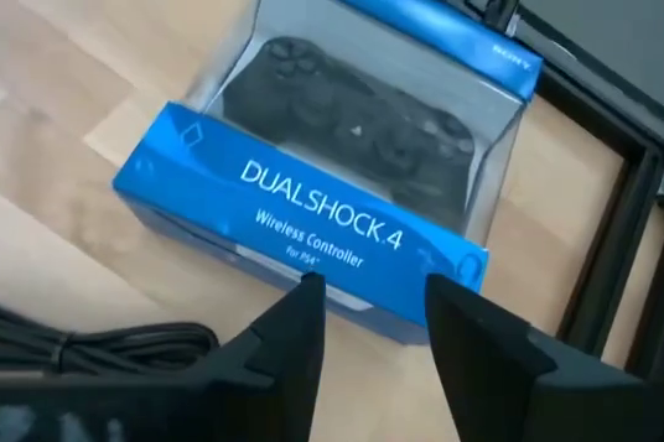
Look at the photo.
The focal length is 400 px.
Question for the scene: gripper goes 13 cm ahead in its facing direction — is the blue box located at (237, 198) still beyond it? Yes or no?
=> no
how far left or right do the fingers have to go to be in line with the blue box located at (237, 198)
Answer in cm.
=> left 5.8
